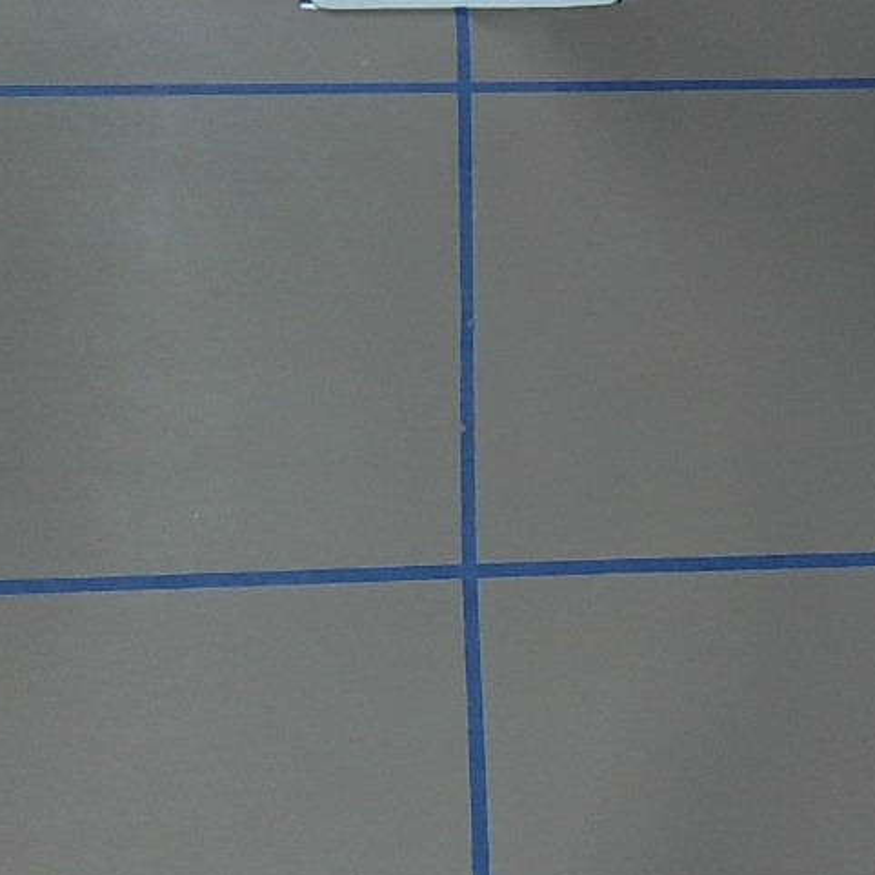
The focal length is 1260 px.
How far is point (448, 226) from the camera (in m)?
0.939
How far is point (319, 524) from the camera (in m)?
0.842
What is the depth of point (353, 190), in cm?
95.6
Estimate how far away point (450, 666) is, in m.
0.809
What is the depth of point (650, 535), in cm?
85.0
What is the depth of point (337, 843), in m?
0.758
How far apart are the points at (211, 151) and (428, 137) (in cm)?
16.6
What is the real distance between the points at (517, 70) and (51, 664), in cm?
56.5
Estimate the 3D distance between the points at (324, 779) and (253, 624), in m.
0.109
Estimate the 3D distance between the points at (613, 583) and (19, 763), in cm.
38.8
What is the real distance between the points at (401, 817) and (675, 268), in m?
0.435
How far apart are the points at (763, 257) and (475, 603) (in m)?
0.343
